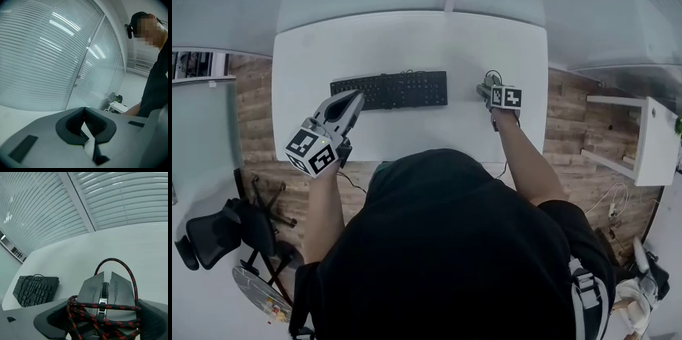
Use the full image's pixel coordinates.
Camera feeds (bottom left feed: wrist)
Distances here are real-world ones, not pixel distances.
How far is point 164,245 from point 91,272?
224mm

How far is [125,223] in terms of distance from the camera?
0.293 meters

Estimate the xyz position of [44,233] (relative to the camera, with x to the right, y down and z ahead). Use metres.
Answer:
(-0.283, -0.155, 0.538)

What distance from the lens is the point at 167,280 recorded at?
0.091 metres

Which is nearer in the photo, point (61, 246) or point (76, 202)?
point (76, 202)

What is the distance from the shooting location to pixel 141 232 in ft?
0.692

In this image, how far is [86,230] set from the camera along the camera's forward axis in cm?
40.4

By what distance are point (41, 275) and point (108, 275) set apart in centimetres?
30.5

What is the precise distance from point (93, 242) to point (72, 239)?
15.6cm

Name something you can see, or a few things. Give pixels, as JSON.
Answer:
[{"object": "mouse", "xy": [104, 293]}]

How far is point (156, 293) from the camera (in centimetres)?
9.2

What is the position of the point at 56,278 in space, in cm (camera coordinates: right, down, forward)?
(-8.4, 6.6, 22.9)

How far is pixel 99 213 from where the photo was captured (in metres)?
0.311

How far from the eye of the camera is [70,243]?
1.308 ft

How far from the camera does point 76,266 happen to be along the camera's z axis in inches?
10.05

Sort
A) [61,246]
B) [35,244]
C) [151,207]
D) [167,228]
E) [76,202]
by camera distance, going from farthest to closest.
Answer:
[35,244] → [61,246] → [76,202] → [151,207] → [167,228]

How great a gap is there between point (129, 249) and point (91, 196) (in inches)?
10.17

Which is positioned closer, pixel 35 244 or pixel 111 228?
pixel 111 228
